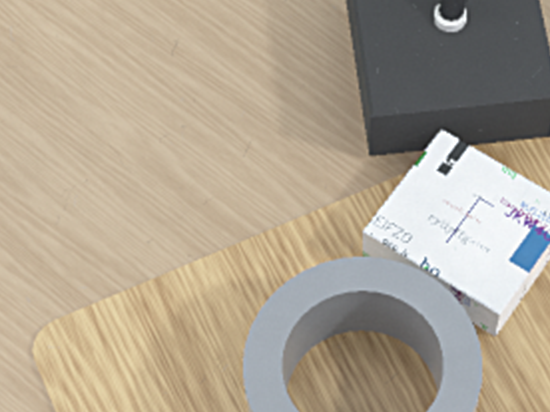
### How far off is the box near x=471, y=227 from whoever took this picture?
78.2 centimetres

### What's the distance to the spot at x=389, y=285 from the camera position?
74.8 centimetres

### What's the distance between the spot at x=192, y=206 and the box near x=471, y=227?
15.0 centimetres

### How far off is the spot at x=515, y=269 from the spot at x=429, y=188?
6.2 centimetres

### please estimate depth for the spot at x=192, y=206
83.0 centimetres

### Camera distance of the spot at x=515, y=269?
77.0 centimetres

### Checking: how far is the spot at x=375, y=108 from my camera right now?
79.9 centimetres

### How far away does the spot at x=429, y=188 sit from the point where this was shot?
79.4 centimetres

